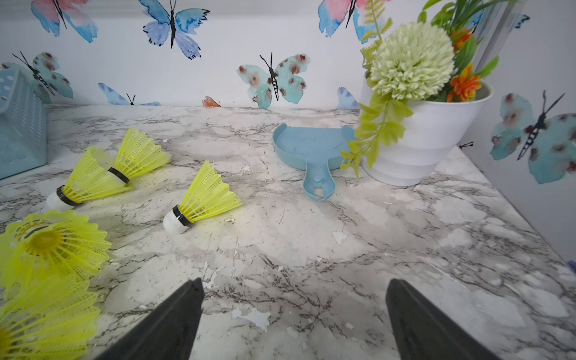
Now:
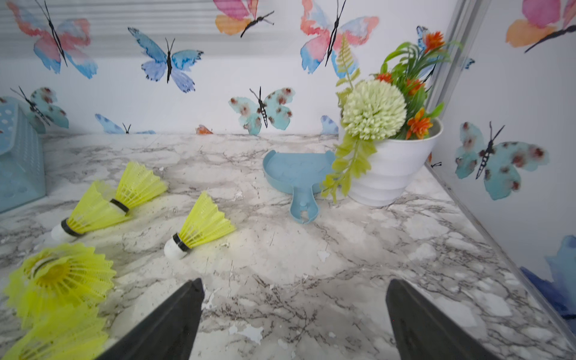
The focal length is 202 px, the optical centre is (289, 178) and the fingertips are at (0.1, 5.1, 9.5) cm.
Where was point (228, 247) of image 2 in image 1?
[233, 223]
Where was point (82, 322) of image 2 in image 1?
[73, 295]
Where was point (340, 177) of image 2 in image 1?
[366, 145]
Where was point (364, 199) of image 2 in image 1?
[386, 178]
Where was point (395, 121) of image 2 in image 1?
[440, 74]
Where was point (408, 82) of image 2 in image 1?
[452, 32]
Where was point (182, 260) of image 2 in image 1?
[183, 235]
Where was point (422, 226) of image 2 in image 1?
[455, 209]
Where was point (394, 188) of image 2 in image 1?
[424, 165]
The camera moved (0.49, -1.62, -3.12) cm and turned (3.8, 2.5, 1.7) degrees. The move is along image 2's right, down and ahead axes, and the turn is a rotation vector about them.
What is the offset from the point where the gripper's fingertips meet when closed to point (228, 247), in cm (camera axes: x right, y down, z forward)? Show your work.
In image 1: (233, 223)
Lens distortion: small
Corrected for the turn = (233, 223) rotated by (-3.8, -2.5, -1.7) degrees = (224, 240)
Shift in y = 240 - 247 = -7 px, too small to triangulate
Depth by eye: about 26.0 cm
Right of the camera: about -7.8 cm
Down from the camera: about 8.2 cm
From the fingertips = (right, down, depth) - fingertips = (-7.8, 8.2, 26.0) - (0.1, 5.1, 9.5) = (-7.9, 3.1, 16.5) cm
Would closing now pinch that exact spot? no
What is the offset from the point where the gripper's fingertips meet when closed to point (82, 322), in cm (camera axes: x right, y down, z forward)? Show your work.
In image 1: (73, 295)
Lens distortion: small
Corrected for the turn = (73, 295) rotated by (-3.8, -2.5, -1.7) degrees = (47, 328)
Shift in x = 47 - 82 = -35 px
Pixels from centre = 47 - 289 = -242 px
Depth = (focal length * move right - pixels from centre * move ahead) / shift = (202 * 0.49 - (-242) * (-3.12)) / (-35) = (98.98 - 755.04) / (-35) = -656.06 / (-35) = 18.7 cm
Right of the camera: about -19.2 cm
Down from the camera: about 12.5 cm
From the fingertips = (right, down, depth) - fingertips = (-19.2, 12.5, 18.7) - (0.1, 5.1, 9.5) = (-19.3, 7.4, 9.2) cm
Would closing now pinch that exact spot? no
